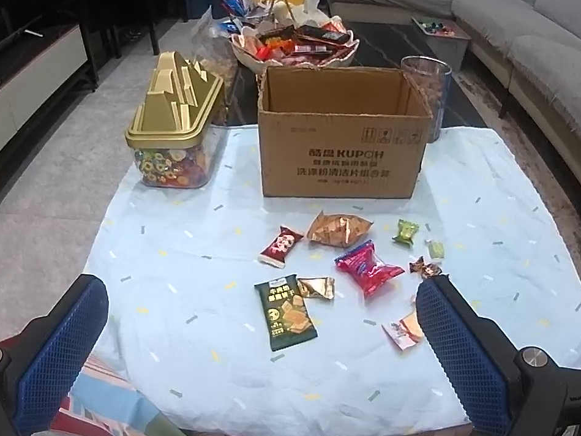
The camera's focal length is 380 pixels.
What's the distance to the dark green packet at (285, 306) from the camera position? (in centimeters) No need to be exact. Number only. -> 41
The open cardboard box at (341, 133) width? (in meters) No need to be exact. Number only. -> 0.23
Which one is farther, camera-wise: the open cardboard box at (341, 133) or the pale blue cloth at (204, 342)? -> open cardboard box
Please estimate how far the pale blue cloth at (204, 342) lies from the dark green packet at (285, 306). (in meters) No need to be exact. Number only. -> 0.10
